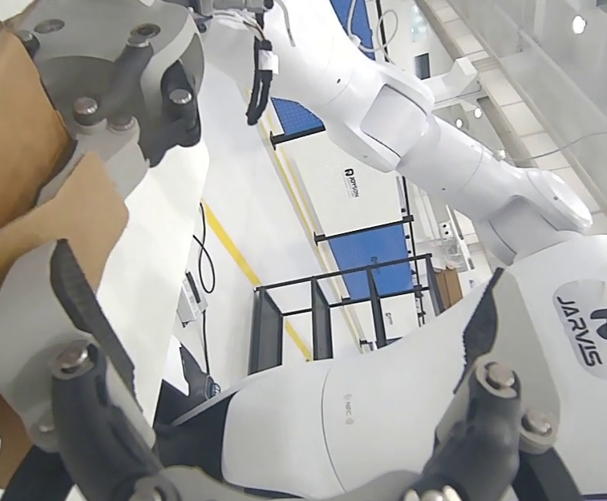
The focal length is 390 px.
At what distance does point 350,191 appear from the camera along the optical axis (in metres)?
3.863

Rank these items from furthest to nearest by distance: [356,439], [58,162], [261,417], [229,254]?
[229,254], [261,417], [356,439], [58,162]

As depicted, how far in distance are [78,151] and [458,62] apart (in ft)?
19.625

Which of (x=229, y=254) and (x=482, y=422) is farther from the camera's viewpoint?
(x=229, y=254)

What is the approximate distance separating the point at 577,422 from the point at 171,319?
45.1 centimetres

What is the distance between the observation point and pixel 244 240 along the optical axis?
8.197 ft

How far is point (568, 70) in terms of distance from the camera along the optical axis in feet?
14.405

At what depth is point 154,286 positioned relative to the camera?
47.7cm

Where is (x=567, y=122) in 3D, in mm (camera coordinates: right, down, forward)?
(3150, -1531, 4536)

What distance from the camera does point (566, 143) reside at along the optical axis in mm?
4601

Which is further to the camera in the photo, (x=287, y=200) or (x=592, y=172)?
(x=592, y=172)

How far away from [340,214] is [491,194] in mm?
3504

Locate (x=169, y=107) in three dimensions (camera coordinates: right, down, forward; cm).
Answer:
(-5.0, -5.3, 14.1)

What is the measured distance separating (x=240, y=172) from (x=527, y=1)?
15.001 ft

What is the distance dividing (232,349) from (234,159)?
1.275m

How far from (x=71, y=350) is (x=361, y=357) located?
0.521 meters

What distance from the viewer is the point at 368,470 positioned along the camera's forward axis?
0.459 m

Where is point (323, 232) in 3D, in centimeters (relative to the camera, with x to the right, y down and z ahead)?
(21.4, -19.8, 415.7)

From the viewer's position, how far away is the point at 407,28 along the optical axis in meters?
5.668

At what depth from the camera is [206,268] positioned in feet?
6.340

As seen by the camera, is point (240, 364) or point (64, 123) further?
point (240, 364)

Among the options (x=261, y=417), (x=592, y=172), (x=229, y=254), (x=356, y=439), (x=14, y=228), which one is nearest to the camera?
(x=14, y=228)

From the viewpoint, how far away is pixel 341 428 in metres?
0.489
